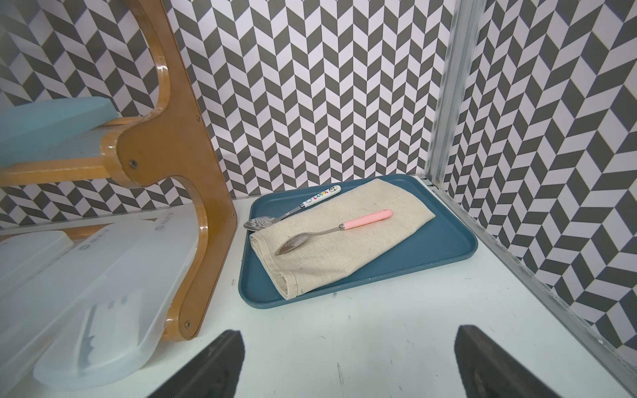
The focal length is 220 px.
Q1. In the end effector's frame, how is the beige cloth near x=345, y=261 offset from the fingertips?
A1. 18 mm right; 97 mm down; 159 mm forward

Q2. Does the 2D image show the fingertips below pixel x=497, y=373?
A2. no

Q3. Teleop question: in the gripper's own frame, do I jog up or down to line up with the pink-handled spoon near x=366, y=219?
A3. down

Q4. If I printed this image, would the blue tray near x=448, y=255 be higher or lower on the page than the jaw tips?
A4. higher

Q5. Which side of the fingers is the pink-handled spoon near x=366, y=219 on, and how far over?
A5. 54 mm right

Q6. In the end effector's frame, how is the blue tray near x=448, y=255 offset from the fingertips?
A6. 157 mm right; 102 mm down; 179 mm forward

